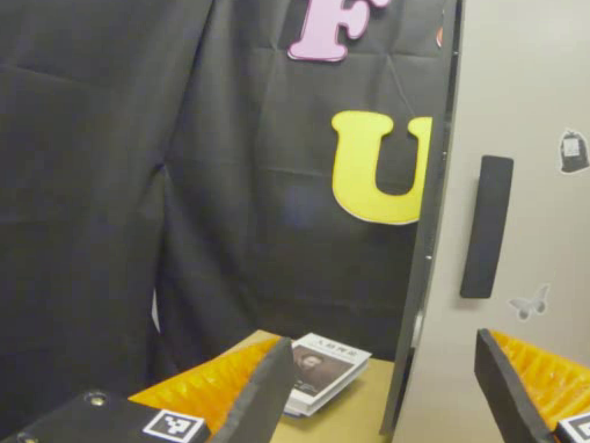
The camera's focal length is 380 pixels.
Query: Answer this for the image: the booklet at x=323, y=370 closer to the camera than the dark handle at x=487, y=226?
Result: Nope
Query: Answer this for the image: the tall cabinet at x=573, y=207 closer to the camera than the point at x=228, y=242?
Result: Yep
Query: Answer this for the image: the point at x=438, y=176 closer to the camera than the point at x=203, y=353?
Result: Yep
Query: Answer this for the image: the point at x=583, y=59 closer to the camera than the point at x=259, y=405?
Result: Nope
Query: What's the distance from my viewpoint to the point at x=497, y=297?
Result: About 39.5 cm
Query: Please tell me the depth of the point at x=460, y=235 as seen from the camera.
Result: About 40.1 cm
